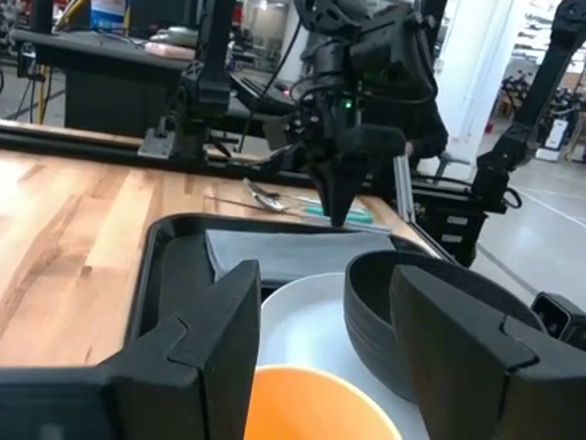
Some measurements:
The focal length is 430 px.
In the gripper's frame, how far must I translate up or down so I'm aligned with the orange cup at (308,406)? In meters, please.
down by 0.118
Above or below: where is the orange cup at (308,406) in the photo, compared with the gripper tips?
below
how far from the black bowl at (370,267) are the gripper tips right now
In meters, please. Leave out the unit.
0.284
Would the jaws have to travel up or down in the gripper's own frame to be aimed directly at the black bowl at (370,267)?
down
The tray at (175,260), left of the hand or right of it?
left
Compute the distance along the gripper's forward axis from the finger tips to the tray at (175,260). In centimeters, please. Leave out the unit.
32.8
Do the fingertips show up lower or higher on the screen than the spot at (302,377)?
higher
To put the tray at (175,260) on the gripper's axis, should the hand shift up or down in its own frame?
down
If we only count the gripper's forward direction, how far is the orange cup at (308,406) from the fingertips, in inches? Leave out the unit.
3.0
